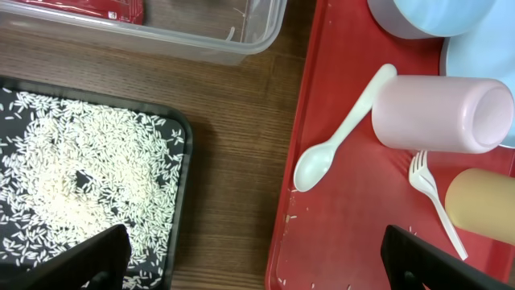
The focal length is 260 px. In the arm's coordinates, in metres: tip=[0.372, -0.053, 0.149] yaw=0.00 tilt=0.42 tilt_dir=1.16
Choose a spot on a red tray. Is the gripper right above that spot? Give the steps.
Red tray: at (324, 257)
Going straight down, the gripper lands at: (226, 168)
Gap right in the picture ≈ 0.105 m
Gap up in the picture ≈ -0.098 m
Picture right, in the arm's axes = (cos(yaw), sin(yaw)) = (cos(0.00), sin(0.00)) = (1.000, 0.000)
Picture up, in the arm's axes = (-sin(yaw), cos(yaw)) = (0.000, 1.000)
Move = gap right × picture right + gap up × picture up = 0.105 × (1.000, 0.000) + (-0.098) × (0.000, 1.000) = (0.105, -0.098) m
New position = tip + move = (0.372, -0.053) + (0.105, -0.098) = (0.477, -0.151) m
Length of the move = √(0.105² + (-0.098)²) = 0.144 m
Lined up (within 0.02 m)? 0.144 ≥ 0.02, so no
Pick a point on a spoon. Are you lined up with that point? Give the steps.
Spoon: at (315, 160)
Going straight down, the gripper lands at: (226, 168)
Gap right in the picture ≈ 0.088 m
Gap up in the picture ≈ 0.008 m
Picture right, in the arm's axes = (cos(yaw), sin(yaw)) = (cos(0.00), sin(0.00)) = (1.000, 0.000)
Picture up, in the arm's axes = (-sin(yaw), cos(yaw)) = (0.000, 1.000)
Move = gap right × picture right + gap up × picture up = 0.088 × (1.000, 0.000) + 0.008 × (0.000, 1.000) = (0.088, 0.008) m
New position = tip + move = (0.372, -0.053) + (0.088, 0.008) = (0.460, -0.045) m
Length of the move = √(0.088² + 0.008²) = 0.088 m
Lined up (within 0.02 m)? 0.088 ≥ 0.02, so no
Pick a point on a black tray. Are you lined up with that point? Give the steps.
Black tray: at (17, 84)
Going straight down, the gripper lands at: (226, 168)
Gap right in the picture ≈ -0.172 m
Gap up in the picture ≈ 0.073 m
Picture right, in the arm's axes = (cos(yaw), sin(yaw)) = (cos(0.00), sin(0.00)) = (1.000, 0.000)
Picture up, in the arm's axes = (-sin(yaw), cos(yaw)) = (0.000, 1.000)
Move = gap right × picture right + gap up × picture up = -0.172 × (1.000, 0.000) + 0.073 × (0.000, 1.000) = (-0.172, 0.073) m
New position = tip + move = (0.372, -0.053) + (-0.172, 0.073) = (0.200, 0.020) m
Length of the move = √((-0.172)² + 0.073²) = 0.187 m
Lined up (within 0.02 m)? 0.187 ≥ 0.02, so no
